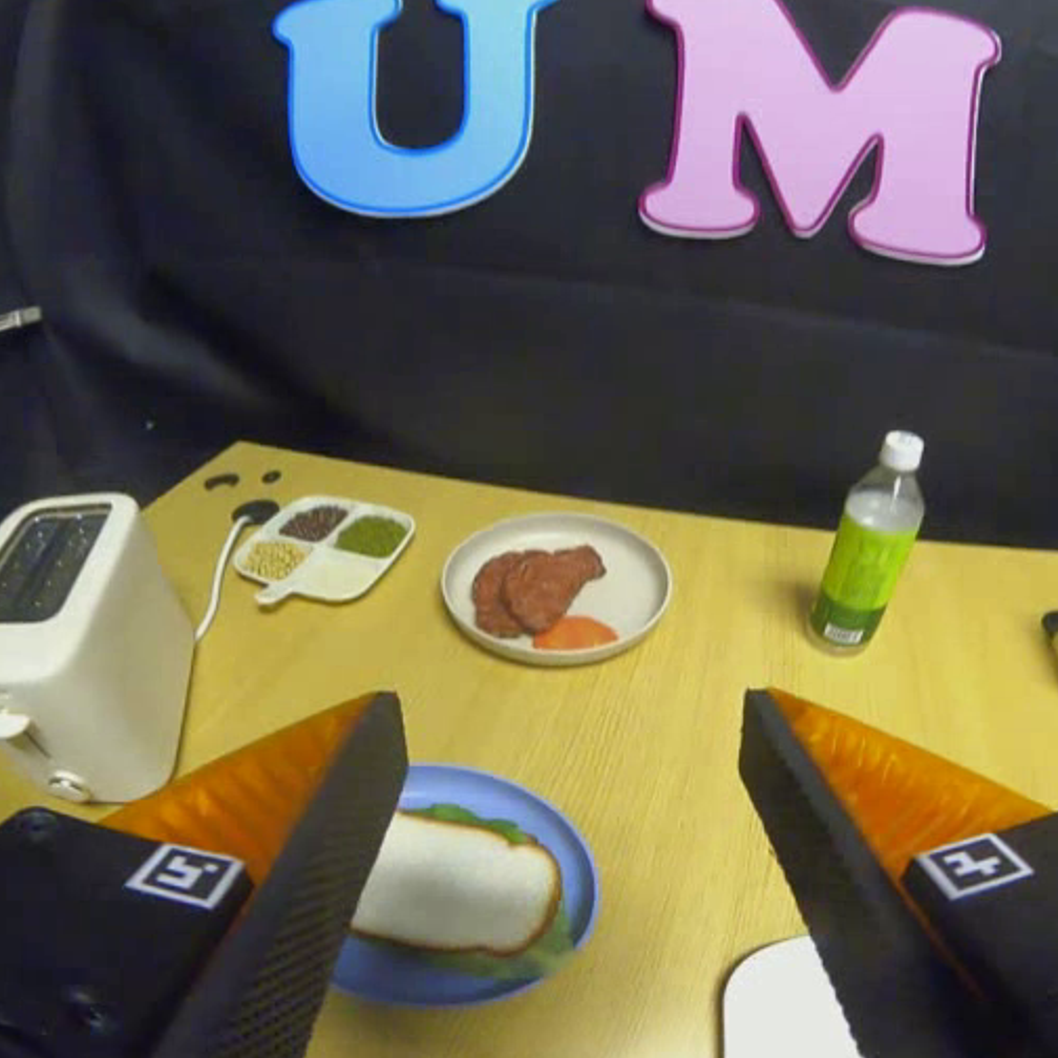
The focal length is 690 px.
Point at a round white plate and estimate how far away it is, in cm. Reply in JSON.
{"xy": [620, 599], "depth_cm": 60.4}
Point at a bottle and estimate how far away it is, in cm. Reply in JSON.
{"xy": [882, 515], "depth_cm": 47.3}
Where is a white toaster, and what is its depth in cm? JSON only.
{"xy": [61, 641], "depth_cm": 29.5}
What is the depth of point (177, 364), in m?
0.89
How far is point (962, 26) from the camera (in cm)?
47.5
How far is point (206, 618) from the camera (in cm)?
54.6
